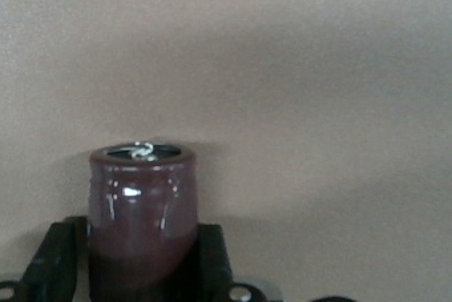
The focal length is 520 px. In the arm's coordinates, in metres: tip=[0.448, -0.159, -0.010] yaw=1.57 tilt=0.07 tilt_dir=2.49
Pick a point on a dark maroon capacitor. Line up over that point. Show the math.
Dark maroon capacitor: pixel (142, 210)
Spot straight below the gripper: (134, 271)
Offset right in the picture ≈ 0.004 m
Offset up in the picture ≈ 0.027 m
Picture right, in the arm's axes = (cos(yaw), sin(yaw)) = (cos(1.57), sin(1.57)) = (0.001, 1.000)
Picture up, in the arm's axes = (-sin(yaw), cos(yaw)) = (-1.000, 0.001)
Move = offset right * picture right + offset up * picture up = 0.004 * (0.001, 1.000) + 0.027 * (-1.000, 0.001) = (-0.027, 0.004) m
Goal = tip + move = (0.448, -0.159) + (-0.027, 0.004) = (0.421, -0.155) m
Length of the move = sqrt((-0.027)^2 + 0.004^2) = 0.027 m
Lined up to begin with (within 0.02 m)? 0.027 >= 0.02, so no
